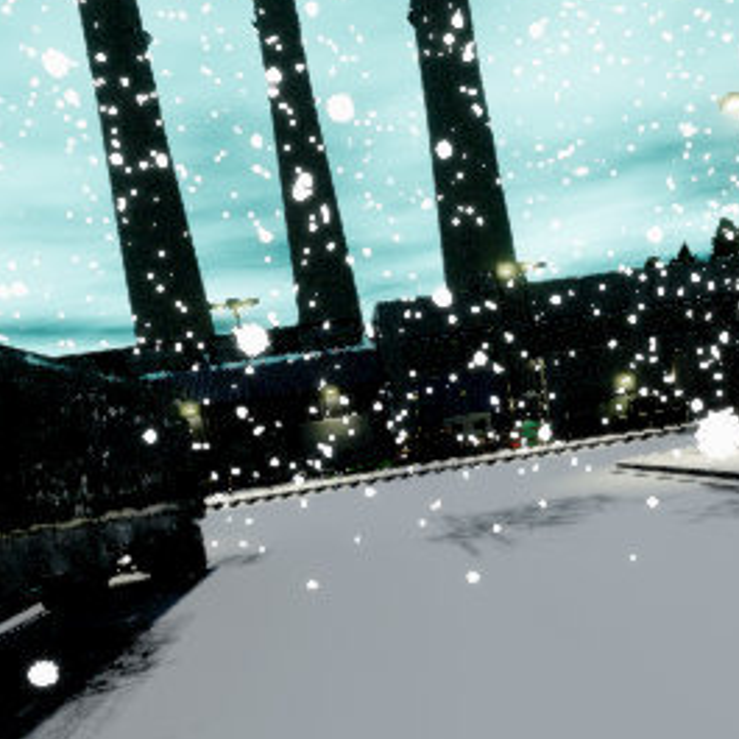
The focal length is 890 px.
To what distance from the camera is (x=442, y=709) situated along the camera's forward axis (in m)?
7.22

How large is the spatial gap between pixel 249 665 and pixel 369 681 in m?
2.20

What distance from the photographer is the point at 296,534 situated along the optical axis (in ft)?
82.4

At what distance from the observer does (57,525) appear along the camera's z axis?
1144cm

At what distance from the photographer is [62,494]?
469 inches

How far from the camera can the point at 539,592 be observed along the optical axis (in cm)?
1136

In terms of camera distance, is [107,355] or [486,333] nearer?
[486,333]

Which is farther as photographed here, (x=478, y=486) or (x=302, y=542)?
(x=478, y=486)

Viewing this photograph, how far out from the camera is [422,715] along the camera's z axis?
23.5 ft

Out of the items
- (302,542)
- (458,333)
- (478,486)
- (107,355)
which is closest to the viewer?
(302,542)

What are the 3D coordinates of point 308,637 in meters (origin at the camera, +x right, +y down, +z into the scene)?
(-0.77, 3.43, 11.16)

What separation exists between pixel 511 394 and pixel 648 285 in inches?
466

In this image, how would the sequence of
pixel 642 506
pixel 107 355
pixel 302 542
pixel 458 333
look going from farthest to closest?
pixel 107 355 → pixel 458 333 → pixel 302 542 → pixel 642 506

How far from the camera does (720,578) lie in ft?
33.5

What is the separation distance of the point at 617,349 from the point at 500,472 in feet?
54.2

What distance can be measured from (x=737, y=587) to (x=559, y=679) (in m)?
3.42

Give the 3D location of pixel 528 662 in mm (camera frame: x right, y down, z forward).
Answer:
(1529, 2832, 8166)

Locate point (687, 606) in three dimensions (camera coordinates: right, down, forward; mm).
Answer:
(3501, 2591, 9161)

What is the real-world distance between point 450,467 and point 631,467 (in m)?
18.2

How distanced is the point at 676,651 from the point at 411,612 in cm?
463

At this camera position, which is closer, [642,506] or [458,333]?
[642,506]

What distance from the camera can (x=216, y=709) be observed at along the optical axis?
8569 millimetres

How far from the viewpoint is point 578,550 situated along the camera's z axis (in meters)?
14.2
